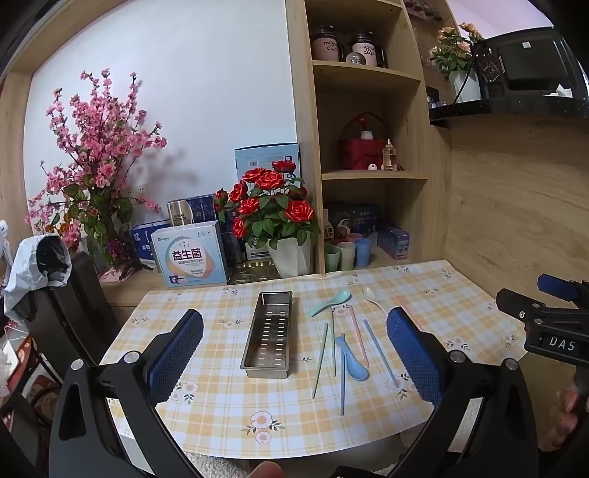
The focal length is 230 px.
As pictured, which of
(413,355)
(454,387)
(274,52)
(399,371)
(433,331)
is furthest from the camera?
(274,52)

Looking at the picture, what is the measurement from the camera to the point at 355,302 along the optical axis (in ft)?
2.08

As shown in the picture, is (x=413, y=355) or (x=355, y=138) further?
(x=355, y=138)

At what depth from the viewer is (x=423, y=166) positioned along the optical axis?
703 millimetres

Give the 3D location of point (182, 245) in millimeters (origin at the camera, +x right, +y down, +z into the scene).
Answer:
(-410, 5, 774)

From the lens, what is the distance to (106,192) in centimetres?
77.0

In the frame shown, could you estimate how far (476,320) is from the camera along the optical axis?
0.45 meters

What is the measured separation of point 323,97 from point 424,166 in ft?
1.75

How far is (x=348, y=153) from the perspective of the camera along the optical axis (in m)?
0.86

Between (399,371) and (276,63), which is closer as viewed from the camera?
(399,371)

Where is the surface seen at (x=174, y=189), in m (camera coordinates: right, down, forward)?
(-0.575, -0.265, 0.974)

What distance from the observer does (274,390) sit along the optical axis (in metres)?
0.37

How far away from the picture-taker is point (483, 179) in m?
0.53

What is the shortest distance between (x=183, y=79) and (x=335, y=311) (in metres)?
1.18

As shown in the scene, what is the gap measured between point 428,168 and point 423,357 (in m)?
0.81

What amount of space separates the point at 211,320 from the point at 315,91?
94.6cm

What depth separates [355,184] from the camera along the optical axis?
1.02 m

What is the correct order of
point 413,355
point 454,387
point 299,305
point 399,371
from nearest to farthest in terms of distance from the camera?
point 454,387 → point 413,355 → point 399,371 → point 299,305

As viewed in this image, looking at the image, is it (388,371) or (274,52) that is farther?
(274,52)

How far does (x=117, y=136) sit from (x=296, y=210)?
828 mm

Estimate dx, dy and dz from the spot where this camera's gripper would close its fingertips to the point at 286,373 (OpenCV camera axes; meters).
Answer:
(-0.013, 0.222, 0.268)

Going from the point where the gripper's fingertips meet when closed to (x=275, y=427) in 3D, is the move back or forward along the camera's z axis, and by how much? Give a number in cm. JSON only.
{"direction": "forward", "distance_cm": 16.5}

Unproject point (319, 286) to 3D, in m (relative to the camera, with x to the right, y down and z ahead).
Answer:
(0.085, 0.138, 0.723)

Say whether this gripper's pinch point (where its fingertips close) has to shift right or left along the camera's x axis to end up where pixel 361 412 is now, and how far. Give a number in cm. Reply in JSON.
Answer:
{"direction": "right", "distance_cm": 12.1}

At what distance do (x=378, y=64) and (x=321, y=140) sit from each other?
465mm

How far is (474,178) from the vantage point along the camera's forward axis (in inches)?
22.39

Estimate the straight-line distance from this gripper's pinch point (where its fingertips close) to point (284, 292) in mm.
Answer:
523
